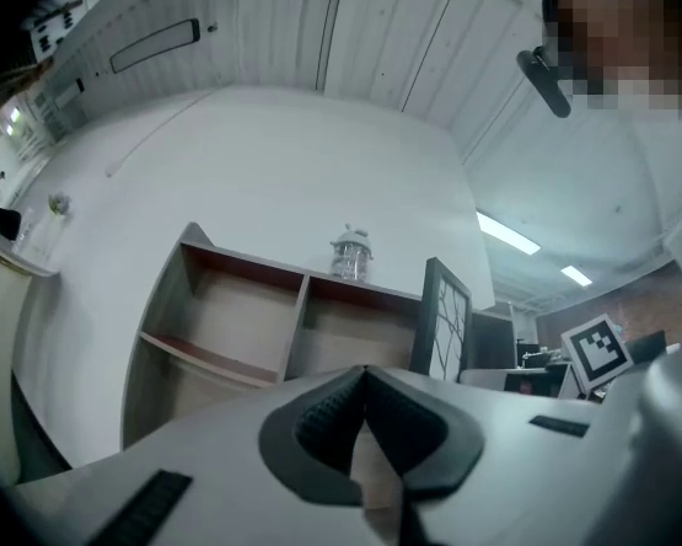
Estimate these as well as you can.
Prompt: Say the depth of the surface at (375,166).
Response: The surface at (375,166) sits 789mm from the camera.

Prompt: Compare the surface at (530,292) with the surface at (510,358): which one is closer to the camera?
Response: Between the surface at (530,292) and the surface at (510,358), the lens is nearest to the surface at (510,358).

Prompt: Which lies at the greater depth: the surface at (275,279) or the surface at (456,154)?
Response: When the surface at (275,279) and the surface at (456,154) are compared by camera distance, the farther is the surface at (456,154).

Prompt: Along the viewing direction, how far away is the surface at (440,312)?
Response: The surface at (440,312) lies at roughly 186mm from the camera.

